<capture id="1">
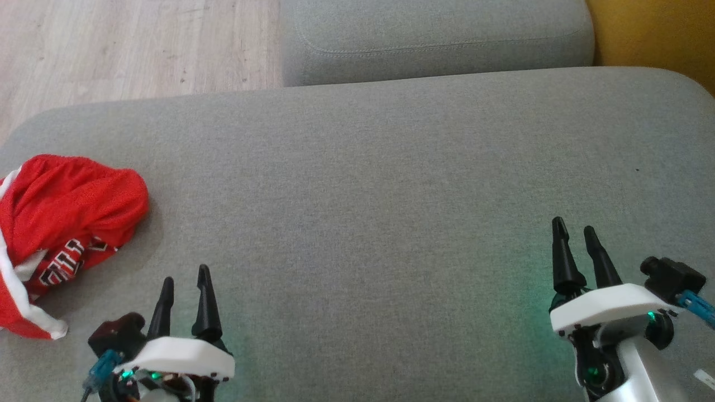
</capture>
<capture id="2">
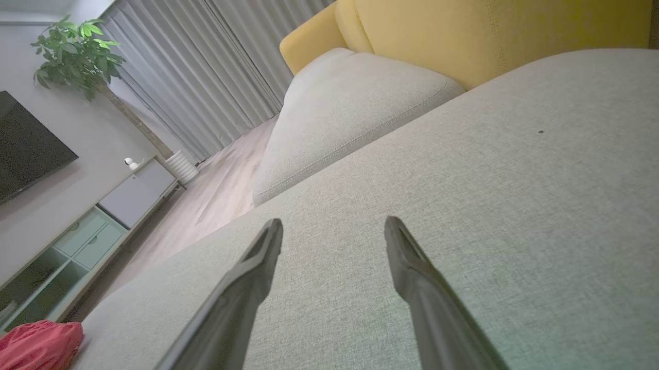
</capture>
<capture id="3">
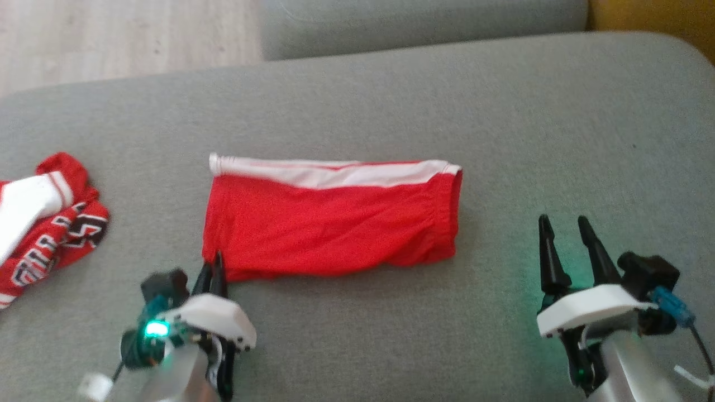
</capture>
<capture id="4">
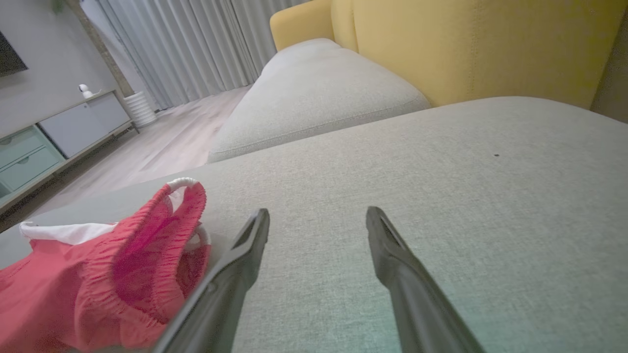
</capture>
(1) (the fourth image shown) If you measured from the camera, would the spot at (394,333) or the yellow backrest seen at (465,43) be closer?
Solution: spot at (394,333)
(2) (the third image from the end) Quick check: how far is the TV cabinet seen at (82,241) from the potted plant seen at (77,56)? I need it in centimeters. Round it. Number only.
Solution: 190
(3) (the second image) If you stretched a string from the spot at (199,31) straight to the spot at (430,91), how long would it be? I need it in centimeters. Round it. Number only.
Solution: 359
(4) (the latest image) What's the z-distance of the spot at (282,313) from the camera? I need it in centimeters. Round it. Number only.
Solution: 15
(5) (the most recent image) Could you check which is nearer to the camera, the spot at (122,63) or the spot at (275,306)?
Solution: spot at (275,306)
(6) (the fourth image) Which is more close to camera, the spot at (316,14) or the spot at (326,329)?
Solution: spot at (326,329)
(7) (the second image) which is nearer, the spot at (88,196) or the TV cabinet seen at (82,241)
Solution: TV cabinet seen at (82,241)
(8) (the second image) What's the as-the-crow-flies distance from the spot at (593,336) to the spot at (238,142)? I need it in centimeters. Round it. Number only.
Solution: 381
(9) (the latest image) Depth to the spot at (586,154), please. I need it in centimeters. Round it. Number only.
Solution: 20
